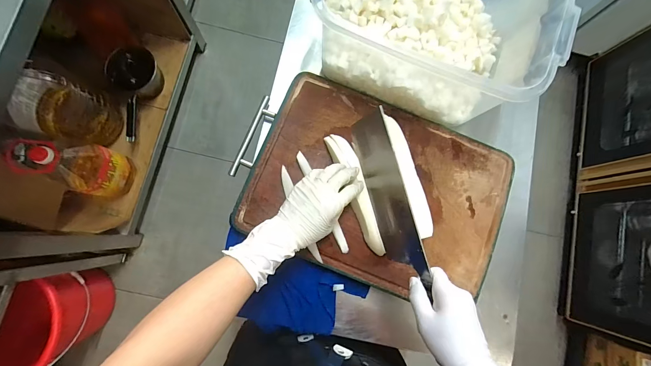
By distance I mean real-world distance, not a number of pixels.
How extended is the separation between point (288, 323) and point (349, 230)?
0.176m

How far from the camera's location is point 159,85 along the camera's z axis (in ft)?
3.776

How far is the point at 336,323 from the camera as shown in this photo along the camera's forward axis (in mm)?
484

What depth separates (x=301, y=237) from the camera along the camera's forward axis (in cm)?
39.7

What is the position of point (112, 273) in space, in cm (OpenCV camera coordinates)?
(-80.4, 33.9, 113.2)

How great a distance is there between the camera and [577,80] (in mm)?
1384

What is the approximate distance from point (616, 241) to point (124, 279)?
6.099 ft

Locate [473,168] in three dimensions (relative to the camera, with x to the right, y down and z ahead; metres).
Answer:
(0.254, -0.025, 0.516)

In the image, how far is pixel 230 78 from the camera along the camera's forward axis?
1.345 meters

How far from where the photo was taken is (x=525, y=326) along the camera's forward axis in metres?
1.316

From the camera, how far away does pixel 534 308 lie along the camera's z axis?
1.320 meters

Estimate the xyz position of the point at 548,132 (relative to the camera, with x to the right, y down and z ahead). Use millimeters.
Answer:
(1033, -236, 1395)

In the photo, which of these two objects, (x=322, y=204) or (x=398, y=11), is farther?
(x=398, y=11)

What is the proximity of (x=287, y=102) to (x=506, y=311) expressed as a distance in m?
0.514

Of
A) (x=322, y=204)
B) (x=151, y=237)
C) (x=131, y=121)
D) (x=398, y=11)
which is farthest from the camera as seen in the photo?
(x=151, y=237)

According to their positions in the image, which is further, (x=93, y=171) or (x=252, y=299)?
(x=93, y=171)

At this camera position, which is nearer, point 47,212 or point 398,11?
point 398,11

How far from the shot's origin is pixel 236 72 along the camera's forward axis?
1344mm

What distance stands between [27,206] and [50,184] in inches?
3.46

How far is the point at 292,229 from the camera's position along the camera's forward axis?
0.396 meters

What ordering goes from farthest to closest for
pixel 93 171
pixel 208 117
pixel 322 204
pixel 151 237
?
pixel 208 117 → pixel 151 237 → pixel 93 171 → pixel 322 204

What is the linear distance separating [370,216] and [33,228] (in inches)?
42.59

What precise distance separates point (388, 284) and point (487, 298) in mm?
181
